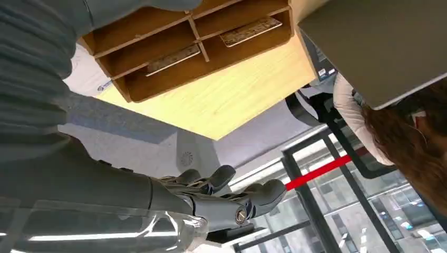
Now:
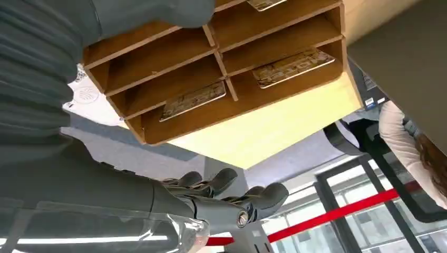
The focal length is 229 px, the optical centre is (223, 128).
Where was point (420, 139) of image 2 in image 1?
[364, 107]
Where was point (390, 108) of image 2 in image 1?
[341, 81]
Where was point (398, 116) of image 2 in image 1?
[348, 87]
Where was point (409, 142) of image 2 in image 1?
[357, 110]
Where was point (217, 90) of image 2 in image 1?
[192, 50]
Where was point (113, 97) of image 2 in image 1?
[101, 59]
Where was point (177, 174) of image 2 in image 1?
[149, 157]
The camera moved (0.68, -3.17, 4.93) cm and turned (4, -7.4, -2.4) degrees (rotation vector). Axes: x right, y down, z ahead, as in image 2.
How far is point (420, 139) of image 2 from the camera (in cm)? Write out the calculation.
In image 1: (364, 107)
Lens distortion: small
Without the rotation = (364, 107) rotated by (-4, 7.4, 2.4) degrees = (409, 129)
Disparity in x = 409 - 420 = -11 px
Pixels from centre = 409 - 223 = 186 px
Depth = (focal length × move right - pixels from centre × move ahead) / disparity = (229 × 0.68 - 186 × 4.93) / (-11) = (155.72 - 916.98) / (-11) = -761.26 / (-11) = 69.2 cm
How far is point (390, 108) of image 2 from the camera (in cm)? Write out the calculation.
In image 1: (341, 81)
Lens distortion: small
Without the rotation = (341, 81) rotated by (-4, 7.4, 2.4) degrees = (381, 100)
Disparity in x = 381 - 390 = -9 px, too small to triangulate
Depth by eye ≈ 73.1 cm
